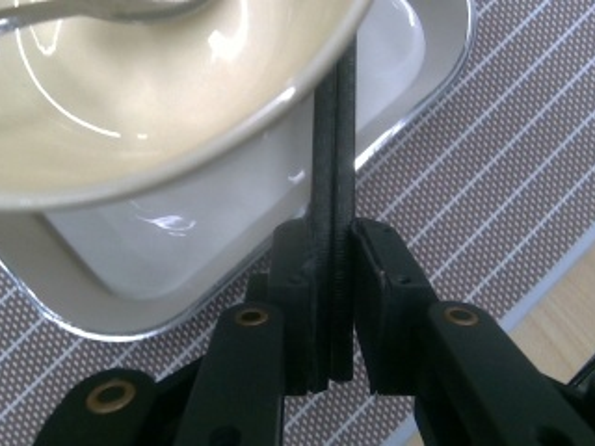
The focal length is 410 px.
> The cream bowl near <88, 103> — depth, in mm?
About 113 mm.
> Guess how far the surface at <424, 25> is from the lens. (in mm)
About 130 mm.
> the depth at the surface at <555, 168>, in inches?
About 5.4 in.
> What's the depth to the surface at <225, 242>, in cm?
About 12.9 cm.
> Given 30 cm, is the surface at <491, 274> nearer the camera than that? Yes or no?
Yes.
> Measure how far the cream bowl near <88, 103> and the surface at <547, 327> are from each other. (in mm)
About 173 mm.
